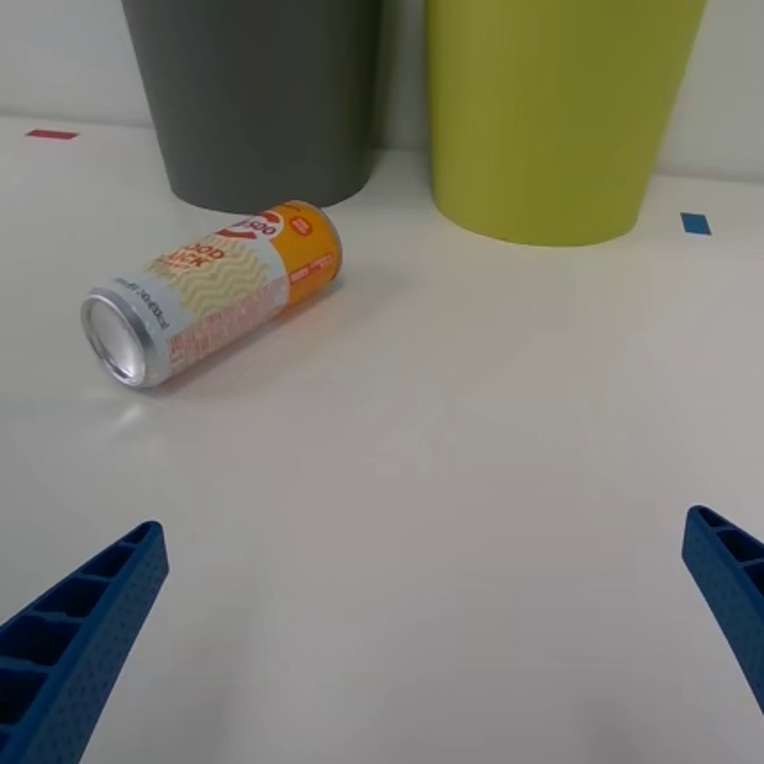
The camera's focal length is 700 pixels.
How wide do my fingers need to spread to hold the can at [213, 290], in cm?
Approximately 5.2 cm.
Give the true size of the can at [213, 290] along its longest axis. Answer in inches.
Approximately 5.5 in.
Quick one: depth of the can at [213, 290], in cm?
Approximately 33.1 cm.
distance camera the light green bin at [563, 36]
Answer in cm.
Approximately 40.6 cm.
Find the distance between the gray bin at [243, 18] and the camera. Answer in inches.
Approximately 17.0 in.
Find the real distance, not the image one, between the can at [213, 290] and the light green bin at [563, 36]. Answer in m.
Approximately 0.248 m.
